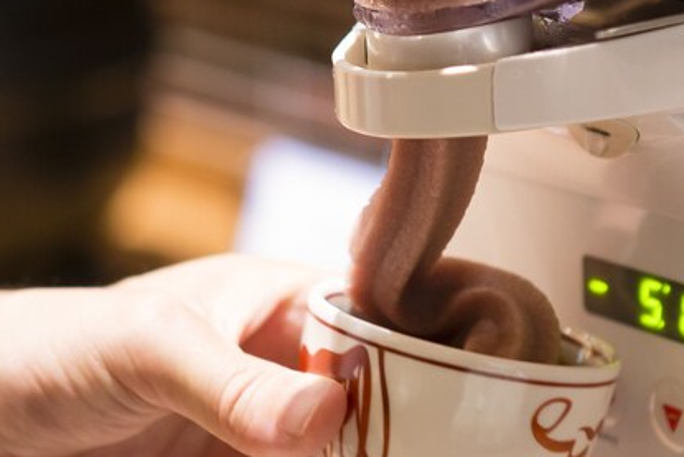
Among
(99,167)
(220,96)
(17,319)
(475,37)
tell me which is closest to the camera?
(475,37)

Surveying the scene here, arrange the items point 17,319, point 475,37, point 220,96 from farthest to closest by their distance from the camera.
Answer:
point 220,96 > point 17,319 > point 475,37

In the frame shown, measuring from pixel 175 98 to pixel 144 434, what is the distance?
4.32 ft

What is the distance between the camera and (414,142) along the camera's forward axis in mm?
569

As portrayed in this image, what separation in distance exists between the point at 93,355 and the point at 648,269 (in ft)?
0.67

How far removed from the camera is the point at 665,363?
61 cm

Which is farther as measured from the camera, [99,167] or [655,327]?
[99,167]

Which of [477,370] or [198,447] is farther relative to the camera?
[198,447]

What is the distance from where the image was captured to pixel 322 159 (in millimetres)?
1466

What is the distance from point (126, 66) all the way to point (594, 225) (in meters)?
0.96

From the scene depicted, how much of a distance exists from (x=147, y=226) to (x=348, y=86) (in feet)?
3.89

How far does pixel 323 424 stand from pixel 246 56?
146 cm

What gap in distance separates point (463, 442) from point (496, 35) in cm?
12

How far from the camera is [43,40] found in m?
1.48

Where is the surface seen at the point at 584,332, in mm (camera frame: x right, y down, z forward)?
(80, 34, 629)

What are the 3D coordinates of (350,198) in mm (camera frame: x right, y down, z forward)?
(6, -22, 1385)

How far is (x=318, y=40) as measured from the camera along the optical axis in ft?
6.28

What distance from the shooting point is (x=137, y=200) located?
5.94ft

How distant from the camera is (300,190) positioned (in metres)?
1.45

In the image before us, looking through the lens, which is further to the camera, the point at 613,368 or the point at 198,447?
the point at 198,447

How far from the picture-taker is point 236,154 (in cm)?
191

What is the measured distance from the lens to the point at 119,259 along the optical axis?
163 cm

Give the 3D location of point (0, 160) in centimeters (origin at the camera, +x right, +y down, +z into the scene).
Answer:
(-27, -5, 149)
